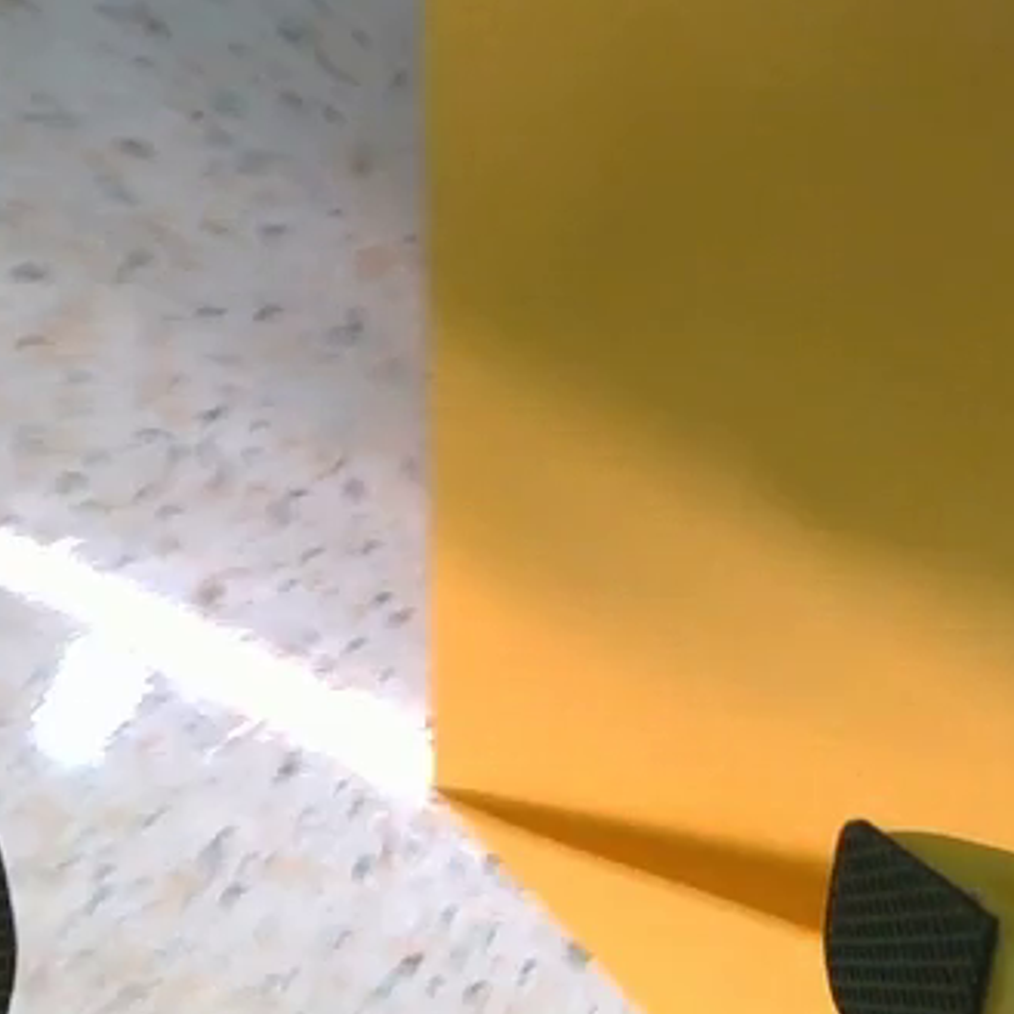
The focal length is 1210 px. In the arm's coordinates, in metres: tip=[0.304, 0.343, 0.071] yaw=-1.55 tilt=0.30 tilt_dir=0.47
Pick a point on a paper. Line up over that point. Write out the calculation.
Paper: pixel (864, 402)
Spot straight below the gripper: (483, 636)
Offset right in the picture: about 0.041 m
Offset up in the picture: about 0.031 m
Picture right, in the arm's axes = (cos(yaw), sin(yaw)) = (cos(-1.55), sin(-1.55)) = (0.021, -1.000)
Picture up, in the arm's axes = (-sin(yaw), cos(yaw)) = (1.000, 0.021)
Move = offset right * picture right + offset up * picture up = 0.041 * (0.021, -1.000) + 0.031 * (1.000, 0.021) = (0.032, -0.040) m
New position = tip + move = (0.304, 0.343) + (0.032, -0.040) = (0.336, 0.303) m
Distance to move = sqrt(0.032^2 + (-0.040)^2) = 0.051 m
Lined up before moving (within 0.02 m)? 0.051 >= 0.02, so no
